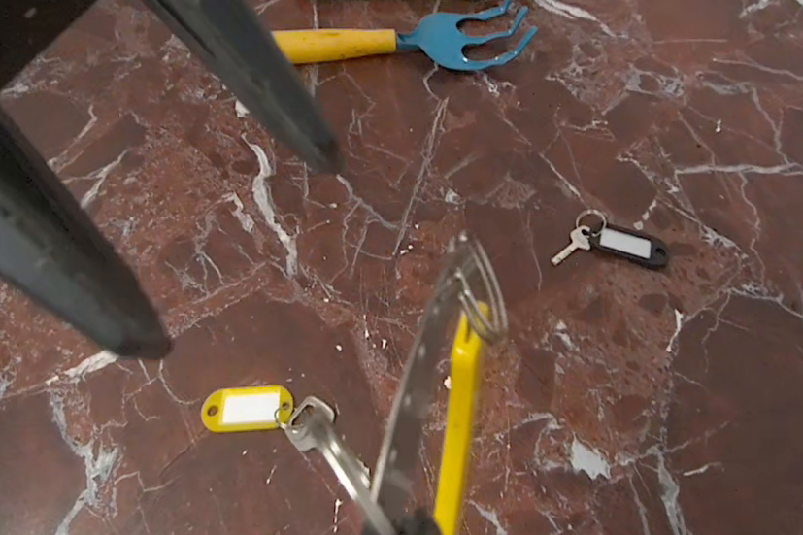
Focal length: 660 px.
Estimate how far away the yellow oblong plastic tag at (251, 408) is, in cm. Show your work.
True span ≈ 5.1 cm
Edge pixels: (202, 411), (296, 406)
Span in the image = sqrt((296 - 202)^2 + (411 - 406)^2) = 94 px
Distance from the camera = focal length * true span / span in the image = 660 * 5.1 / 94 = 35.8 cm
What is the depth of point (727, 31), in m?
0.540
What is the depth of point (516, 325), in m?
0.379
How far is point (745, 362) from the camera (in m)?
0.359
